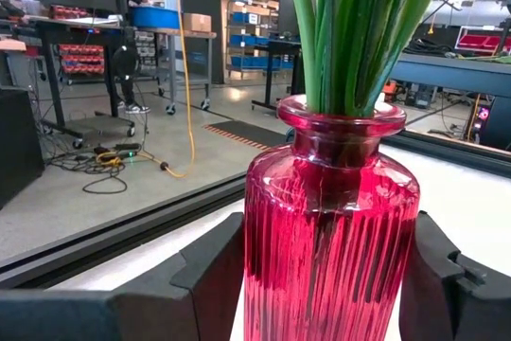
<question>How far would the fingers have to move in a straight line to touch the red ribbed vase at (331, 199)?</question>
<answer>2.8 centimetres.</answer>
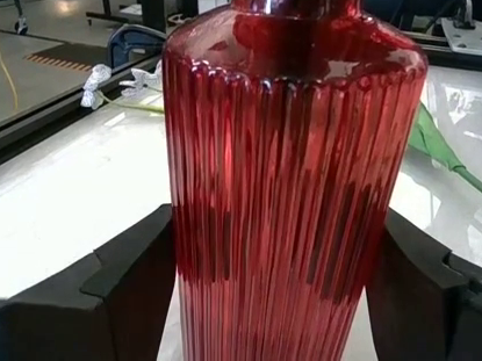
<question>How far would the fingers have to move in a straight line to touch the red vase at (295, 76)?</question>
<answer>5.9 centimetres.</answer>
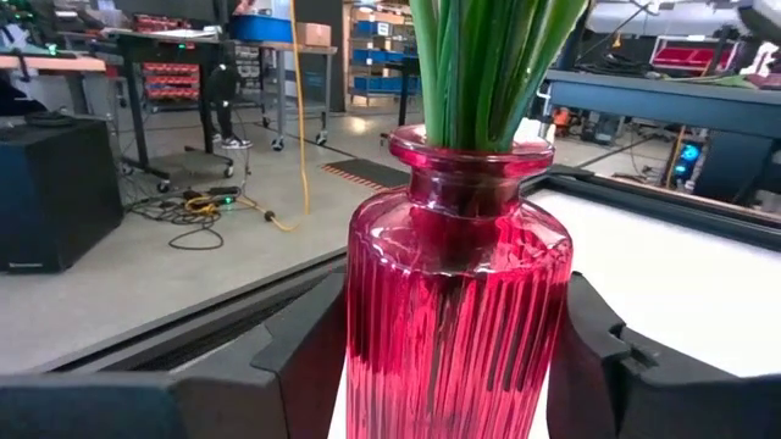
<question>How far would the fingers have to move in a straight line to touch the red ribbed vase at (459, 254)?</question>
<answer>2.7 centimetres.</answer>
